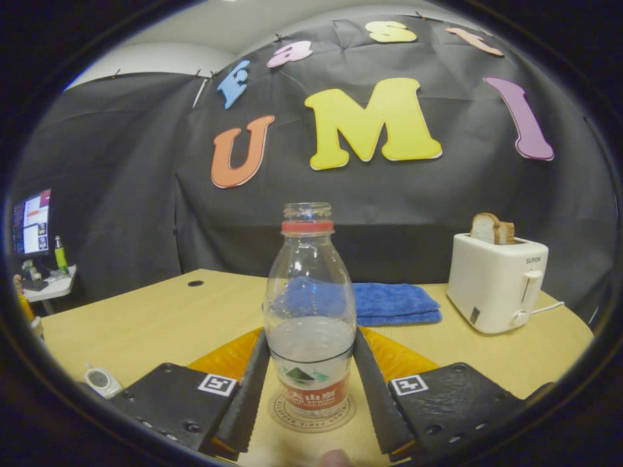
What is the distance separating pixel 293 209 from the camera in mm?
114

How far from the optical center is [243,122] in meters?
0.76

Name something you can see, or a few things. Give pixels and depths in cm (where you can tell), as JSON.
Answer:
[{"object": "white toaster", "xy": [497, 282]}, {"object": "folded blue towel", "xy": [394, 303], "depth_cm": 36.7}]

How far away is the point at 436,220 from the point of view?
0.44 m

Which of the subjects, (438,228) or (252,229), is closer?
(438,228)

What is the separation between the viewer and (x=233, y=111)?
796 mm

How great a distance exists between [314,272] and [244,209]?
0.68 m

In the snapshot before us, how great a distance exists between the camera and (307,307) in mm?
101

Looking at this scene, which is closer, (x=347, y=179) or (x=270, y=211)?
(x=347, y=179)

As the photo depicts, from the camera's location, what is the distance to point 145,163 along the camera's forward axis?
2.671ft

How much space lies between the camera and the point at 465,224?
1.325 ft

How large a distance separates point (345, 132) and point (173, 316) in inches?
27.74

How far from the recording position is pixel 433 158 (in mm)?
420

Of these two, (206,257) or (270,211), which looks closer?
(270,211)

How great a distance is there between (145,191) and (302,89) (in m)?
0.96

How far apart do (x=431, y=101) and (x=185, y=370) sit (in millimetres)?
704

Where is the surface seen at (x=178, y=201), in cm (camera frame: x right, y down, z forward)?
(-75.0, -21.0, 98.2)

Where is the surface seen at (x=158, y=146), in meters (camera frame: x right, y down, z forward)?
(-0.906, -0.591, 0.865)
